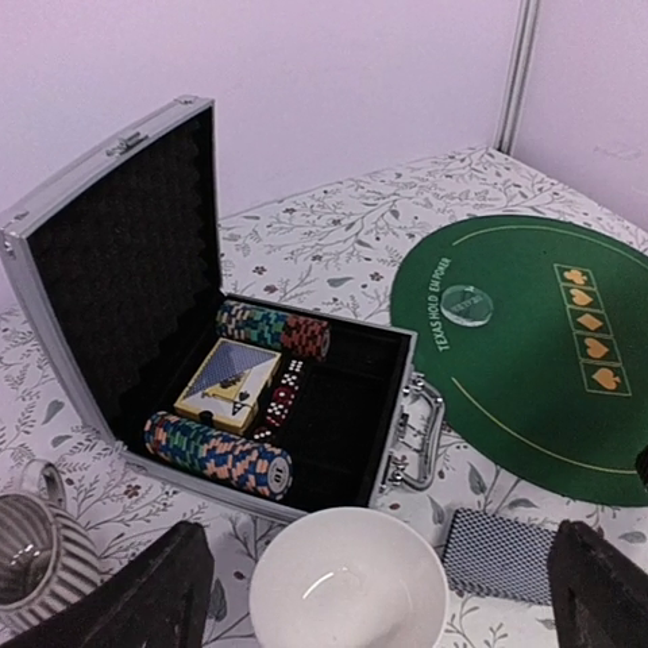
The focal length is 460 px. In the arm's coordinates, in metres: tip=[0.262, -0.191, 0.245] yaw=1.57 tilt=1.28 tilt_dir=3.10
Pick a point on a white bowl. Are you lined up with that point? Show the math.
White bowl: pixel (348, 577)
Spot straight below the gripper: below the picture
Offset right in the picture ~ 0.000 m
Offset up in the picture ~ 0.053 m
Picture right, in the arm's axes = (cos(yaw), sin(yaw)) = (cos(1.57), sin(1.57)) = (0.001, 1.000)
Picture up, in the arm's axes = (-sin(yaw), cos(yaw)) = (-1.000, 0.001)
Move = offset right * picture right + offset up * picture up = 0.000 * (0.001, 1.000) + 0.053 * (-1.000, 0.001) = (-0.053, 0.000) m
New position = tip + move = (0.262, -0.191) + (-0.053, 0.000) = (0.209, -0.191) m
Length of the move = sqrt((-0.053)**2 + 0.000**2) = 0.053 m
Lined up (within 0.02 m)? 0.053 >= 0.02, so no
